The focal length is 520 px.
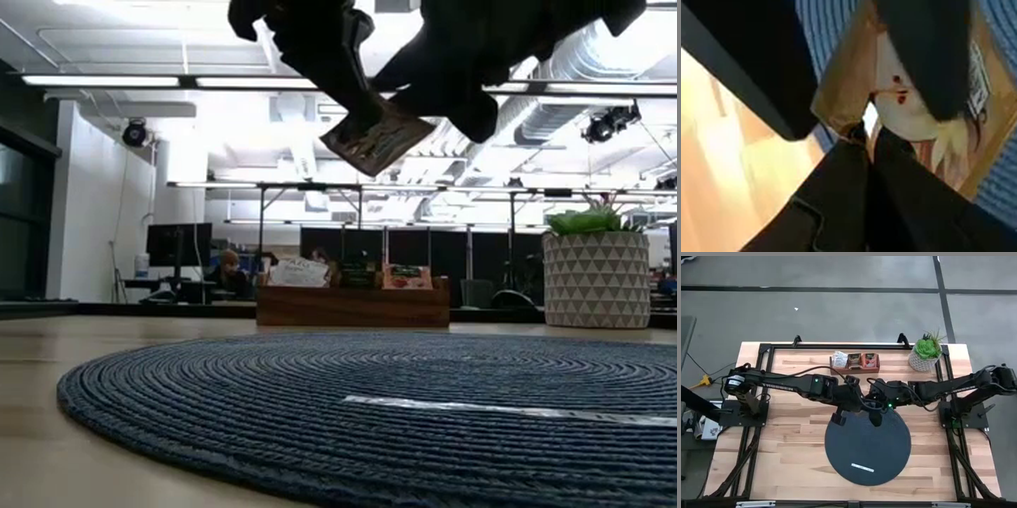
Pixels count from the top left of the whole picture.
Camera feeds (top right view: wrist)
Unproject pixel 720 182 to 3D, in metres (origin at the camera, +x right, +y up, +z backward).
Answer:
(-0.080, -0.035, -0.326)

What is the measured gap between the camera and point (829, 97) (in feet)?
0.34

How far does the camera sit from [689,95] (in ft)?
1.09

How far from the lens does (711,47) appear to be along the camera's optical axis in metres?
0.09

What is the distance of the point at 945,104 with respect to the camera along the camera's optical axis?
88 mm

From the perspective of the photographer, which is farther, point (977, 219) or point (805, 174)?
point (805, 174)

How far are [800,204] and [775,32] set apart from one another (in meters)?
0.04

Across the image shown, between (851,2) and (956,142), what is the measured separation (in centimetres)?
18.6

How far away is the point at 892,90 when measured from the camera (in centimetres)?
11.3

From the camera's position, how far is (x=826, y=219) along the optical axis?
0.07 metres

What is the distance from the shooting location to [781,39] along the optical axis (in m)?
0.10

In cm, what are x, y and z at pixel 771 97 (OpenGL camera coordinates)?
(-1.5, 0.6, -9.8)

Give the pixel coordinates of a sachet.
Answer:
(927,108)

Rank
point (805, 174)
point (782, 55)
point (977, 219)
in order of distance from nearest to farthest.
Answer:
point (977, 219)
point (782, 55)
point (805, 174)

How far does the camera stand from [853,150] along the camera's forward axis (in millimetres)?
97

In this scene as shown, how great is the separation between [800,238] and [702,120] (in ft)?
0.92

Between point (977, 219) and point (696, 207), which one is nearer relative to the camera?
point (977, 219)
